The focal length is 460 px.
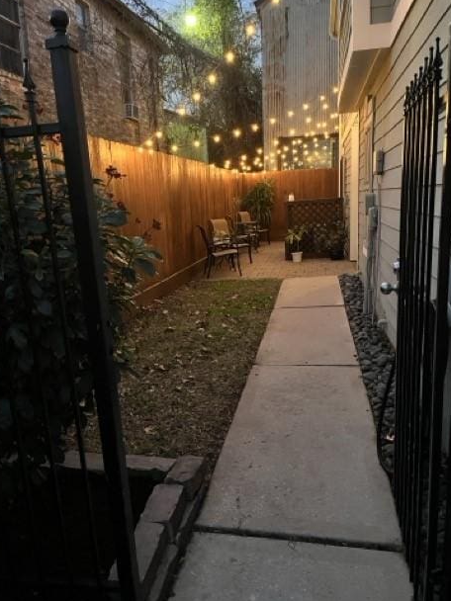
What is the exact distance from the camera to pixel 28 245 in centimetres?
155

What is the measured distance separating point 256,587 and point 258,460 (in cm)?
82

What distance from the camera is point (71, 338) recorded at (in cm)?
159

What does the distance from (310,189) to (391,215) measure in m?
10.2

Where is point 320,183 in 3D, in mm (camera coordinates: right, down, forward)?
(2840, -3487, 13598)

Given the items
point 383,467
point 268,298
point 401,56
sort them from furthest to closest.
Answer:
point 268,298 → point 401,56 → point 383,467

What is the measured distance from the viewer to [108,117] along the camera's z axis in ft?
35.4

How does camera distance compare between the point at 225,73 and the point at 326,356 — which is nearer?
the point at 326,356

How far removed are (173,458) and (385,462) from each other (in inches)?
43.7

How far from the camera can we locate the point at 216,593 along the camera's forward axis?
1.64 metres

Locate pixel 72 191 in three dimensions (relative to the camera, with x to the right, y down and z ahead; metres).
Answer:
(-0.42, -0.30, 1.25)

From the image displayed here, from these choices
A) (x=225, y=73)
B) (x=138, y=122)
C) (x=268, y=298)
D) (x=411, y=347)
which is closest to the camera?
(x=411, y=347)

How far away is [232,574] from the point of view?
1712mm

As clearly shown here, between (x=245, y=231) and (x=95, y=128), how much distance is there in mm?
4237

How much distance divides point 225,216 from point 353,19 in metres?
6.94

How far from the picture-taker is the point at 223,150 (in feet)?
61.6

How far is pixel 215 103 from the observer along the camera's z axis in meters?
14.4

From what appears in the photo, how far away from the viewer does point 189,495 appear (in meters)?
2.02

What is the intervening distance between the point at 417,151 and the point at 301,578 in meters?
1.57

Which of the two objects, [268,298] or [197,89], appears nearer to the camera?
[268,298]

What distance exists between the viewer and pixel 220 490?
7.25 ft

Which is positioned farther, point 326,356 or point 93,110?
point 93,110

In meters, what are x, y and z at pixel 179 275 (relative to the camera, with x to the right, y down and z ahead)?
(-0.75, -0.41, 7.38)
